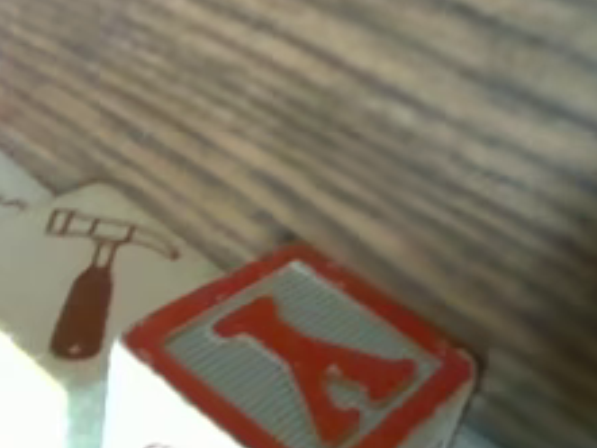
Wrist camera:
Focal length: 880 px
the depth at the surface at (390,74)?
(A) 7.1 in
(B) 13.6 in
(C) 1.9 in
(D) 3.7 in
D
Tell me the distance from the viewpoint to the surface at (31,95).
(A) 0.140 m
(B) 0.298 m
A
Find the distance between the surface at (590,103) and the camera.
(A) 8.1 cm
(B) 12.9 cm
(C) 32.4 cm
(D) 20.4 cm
A
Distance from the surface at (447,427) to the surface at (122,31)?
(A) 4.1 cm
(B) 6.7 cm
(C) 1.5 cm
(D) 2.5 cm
B
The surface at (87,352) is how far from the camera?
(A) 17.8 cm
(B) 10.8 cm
B
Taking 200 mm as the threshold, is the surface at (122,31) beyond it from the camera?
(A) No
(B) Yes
A
